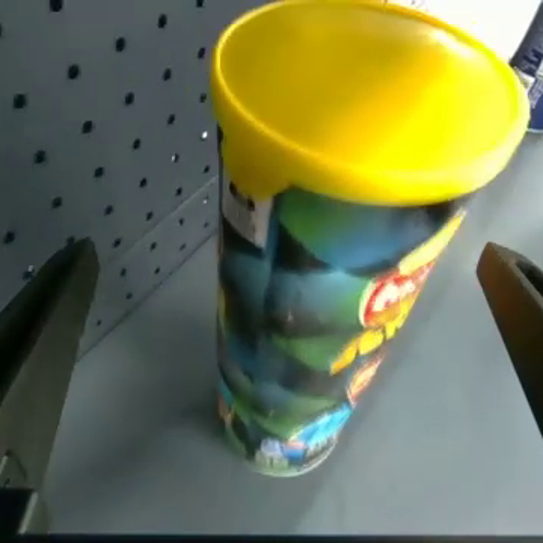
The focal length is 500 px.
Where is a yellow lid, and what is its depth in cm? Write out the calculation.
Pixel: (373, 107)
Edges: (213, 94), (528, 113)
Size in pixels = sqrt((528 - 213)^2 + (113 - 94)^2) = 316 px
True size ≈ 7.0 cm
Distance from the camera = focal length * true size / size in pixels = 500 * 7.0 / 316 = 11.1 cm
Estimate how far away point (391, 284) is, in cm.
12.9
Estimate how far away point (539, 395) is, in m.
0.098
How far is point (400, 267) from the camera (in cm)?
12.2
